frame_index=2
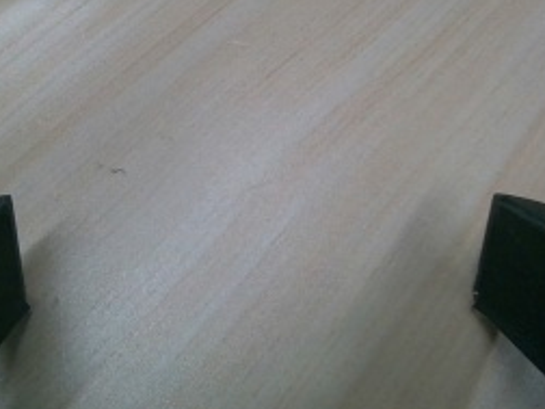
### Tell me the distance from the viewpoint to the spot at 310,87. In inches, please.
~4.9 inches.

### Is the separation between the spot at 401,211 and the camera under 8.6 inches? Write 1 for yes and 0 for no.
1

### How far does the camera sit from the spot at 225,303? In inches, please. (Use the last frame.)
~3.9 inches.

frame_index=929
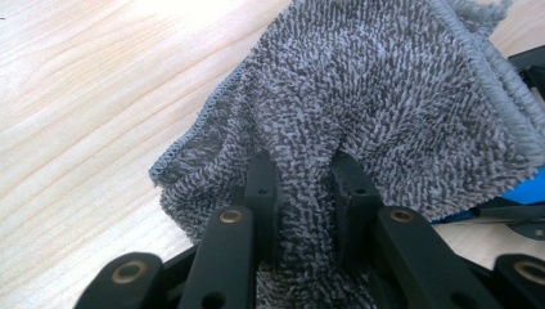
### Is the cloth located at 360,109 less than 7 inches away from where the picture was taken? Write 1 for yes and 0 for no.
1

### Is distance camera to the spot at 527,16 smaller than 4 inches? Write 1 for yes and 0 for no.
0

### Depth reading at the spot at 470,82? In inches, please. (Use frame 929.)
~3.4 inches.

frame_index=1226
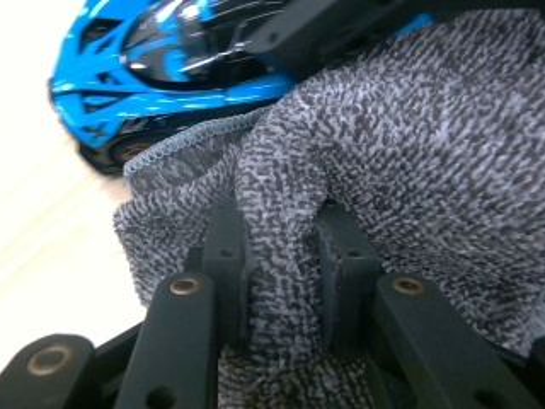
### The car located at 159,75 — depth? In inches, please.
~4.7 inches.

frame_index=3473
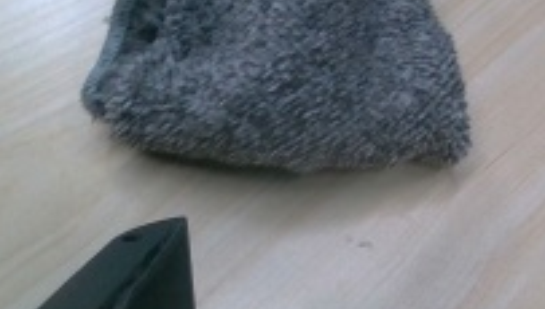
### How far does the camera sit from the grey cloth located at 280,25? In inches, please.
~5.6 inches.

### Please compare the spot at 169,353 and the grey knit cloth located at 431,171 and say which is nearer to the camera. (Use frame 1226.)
The spot at 169,353.

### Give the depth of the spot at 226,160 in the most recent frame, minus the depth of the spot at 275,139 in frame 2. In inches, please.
1.3 inches.

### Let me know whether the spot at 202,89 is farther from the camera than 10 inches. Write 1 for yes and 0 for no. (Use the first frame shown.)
0

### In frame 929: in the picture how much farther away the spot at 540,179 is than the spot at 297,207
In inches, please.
~1.3 inches.

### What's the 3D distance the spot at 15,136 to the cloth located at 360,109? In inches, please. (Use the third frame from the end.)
~7.0 inches.

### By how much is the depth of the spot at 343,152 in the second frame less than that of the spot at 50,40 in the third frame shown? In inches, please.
2.3 inches.

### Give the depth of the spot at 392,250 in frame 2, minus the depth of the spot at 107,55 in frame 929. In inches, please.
-2.1 inches.

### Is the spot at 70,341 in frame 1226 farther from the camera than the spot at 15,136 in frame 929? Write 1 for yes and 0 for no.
0

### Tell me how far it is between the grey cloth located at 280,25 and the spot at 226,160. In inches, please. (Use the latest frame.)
~1.4 inches.

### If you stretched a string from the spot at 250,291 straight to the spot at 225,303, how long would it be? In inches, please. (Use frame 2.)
~0.2 inches.

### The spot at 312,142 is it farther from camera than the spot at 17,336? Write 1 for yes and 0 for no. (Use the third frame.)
0

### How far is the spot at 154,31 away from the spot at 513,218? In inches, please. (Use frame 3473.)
~4.4 inches.

